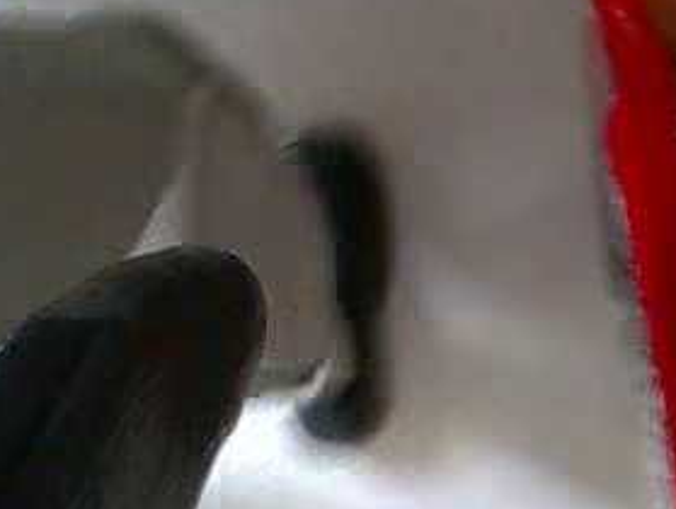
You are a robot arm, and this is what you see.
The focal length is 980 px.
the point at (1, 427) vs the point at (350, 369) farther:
The point at (350, 369).
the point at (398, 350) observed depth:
644 millimeters.
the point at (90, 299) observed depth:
83 millimeters.
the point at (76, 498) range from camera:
67 millimeters.
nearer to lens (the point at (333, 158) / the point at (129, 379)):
The point at (129, 379).
